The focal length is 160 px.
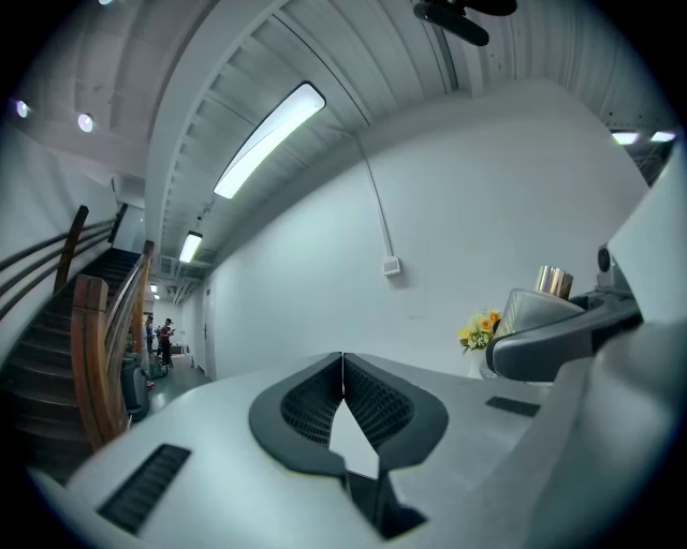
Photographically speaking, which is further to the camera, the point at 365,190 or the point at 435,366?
the point at 365,190

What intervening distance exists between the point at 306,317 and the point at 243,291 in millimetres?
1204

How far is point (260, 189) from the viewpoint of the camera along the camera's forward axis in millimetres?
1683

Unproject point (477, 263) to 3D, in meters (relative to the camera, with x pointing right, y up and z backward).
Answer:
(0.598, 0.047, -0.607)

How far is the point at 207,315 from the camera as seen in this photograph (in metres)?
2.758

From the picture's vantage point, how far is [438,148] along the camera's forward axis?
0.774 m

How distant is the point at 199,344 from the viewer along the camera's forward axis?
3.064 metres

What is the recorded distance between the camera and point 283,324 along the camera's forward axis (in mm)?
1259

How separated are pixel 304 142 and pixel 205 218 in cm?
185.9

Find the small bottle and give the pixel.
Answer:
(541, 302)

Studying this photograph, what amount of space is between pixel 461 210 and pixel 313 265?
3.204 feet

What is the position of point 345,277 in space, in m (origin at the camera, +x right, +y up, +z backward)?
(0.009, -0.021, -0.996)

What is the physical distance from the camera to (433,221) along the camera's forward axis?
75.2 cm

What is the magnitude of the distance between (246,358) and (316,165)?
2218mm

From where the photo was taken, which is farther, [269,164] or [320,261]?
[269,164]

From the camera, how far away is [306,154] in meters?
1.373

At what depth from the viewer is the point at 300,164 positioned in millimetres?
1472

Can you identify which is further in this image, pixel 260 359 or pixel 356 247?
pixel 260 359
